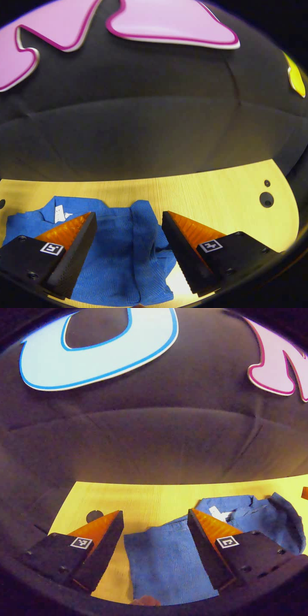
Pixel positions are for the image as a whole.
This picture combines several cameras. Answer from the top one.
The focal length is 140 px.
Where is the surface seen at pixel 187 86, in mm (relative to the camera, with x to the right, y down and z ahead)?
(49, -99, 158)

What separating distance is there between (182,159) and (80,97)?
0.231 m

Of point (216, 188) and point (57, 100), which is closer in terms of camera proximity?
point (57, 100)

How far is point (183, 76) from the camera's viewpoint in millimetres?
145

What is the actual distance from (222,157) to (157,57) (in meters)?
0.272

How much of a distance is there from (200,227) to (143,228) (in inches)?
6.54

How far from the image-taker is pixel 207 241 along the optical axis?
2.91 inches

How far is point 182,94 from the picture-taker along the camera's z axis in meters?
0.167

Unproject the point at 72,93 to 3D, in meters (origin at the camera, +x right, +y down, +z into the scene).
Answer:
(-0.102, -0.093, 0.143)

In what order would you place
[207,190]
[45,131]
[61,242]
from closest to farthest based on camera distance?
[61,242] → [45,131] → [207,190]

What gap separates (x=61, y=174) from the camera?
0.303 meters

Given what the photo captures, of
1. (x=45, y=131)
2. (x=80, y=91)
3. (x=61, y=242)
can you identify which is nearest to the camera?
(x=61, y=242)

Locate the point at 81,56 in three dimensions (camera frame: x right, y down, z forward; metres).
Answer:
(-0.073, -0.130, 0.103)

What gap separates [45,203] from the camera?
273 millimetres

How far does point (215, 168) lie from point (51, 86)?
39.5 centimetres

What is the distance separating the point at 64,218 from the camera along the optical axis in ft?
0.794

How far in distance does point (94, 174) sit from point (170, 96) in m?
0.261

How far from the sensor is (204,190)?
0.311 meters

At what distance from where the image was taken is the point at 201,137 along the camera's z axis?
24.1 cm

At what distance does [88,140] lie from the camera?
0.712ft

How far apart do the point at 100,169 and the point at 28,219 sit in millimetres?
279

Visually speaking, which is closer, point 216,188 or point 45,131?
point 45,131

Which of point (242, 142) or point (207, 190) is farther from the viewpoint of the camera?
point (207, 190)
